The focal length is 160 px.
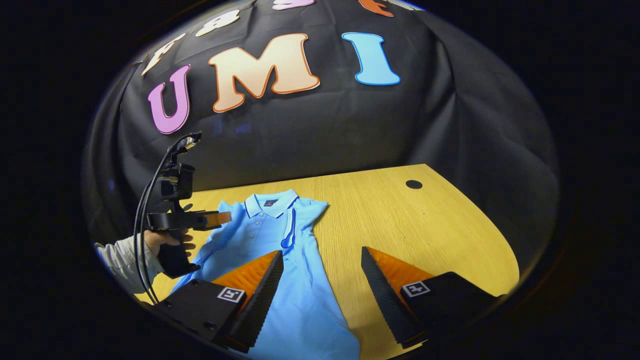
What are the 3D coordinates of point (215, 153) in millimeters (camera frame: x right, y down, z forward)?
(-384, -128, 484)

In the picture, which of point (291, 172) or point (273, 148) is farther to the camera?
point (291, 172)

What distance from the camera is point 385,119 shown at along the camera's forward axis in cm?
47.4

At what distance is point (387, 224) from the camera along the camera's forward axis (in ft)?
1.080

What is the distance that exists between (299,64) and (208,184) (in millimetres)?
623

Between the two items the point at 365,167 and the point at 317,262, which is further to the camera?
the point at 365,167

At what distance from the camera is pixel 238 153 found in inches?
19.66

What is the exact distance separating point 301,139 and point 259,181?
244 millimetres

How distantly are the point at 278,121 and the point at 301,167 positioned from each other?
7.79 inches

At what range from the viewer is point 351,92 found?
0.416 meters

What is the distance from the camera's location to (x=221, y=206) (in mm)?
423

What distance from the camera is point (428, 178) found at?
0.464 meters

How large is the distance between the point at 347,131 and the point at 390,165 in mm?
241

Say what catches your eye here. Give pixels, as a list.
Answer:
- cable [137,239]

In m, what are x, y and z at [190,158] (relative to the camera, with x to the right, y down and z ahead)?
(-0.514, -0.115, 0.465)

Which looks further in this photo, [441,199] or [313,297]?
[441,199]

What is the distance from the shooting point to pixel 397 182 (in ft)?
1.549

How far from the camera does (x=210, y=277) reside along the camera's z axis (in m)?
0.223
